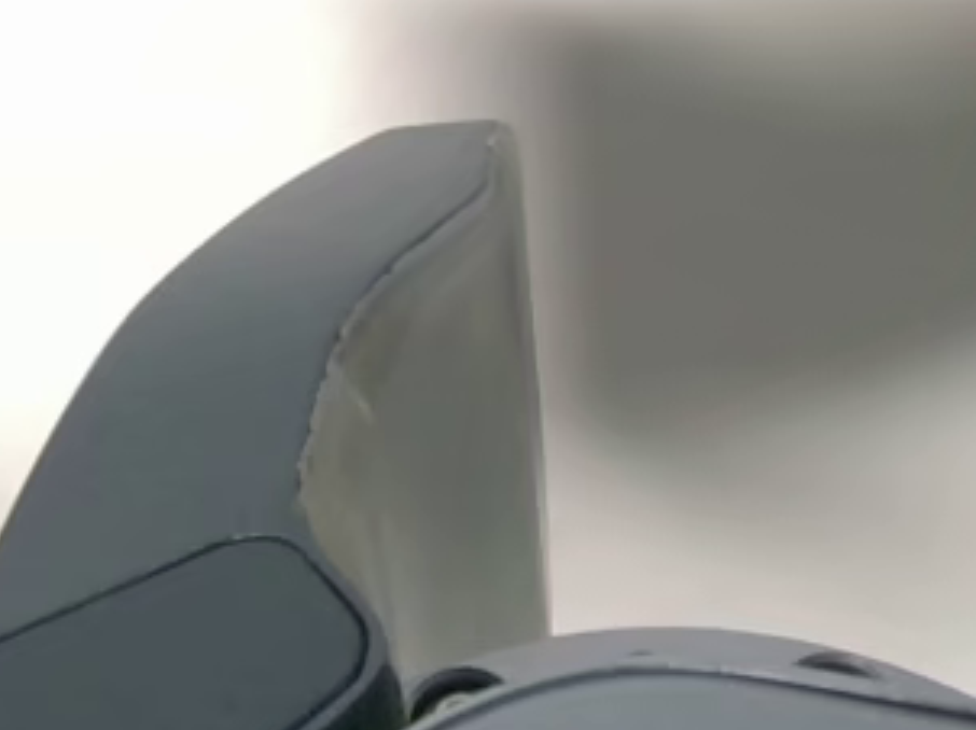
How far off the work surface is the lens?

182 millimetres

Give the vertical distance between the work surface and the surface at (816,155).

0 millimetres

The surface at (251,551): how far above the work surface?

131 millimetres

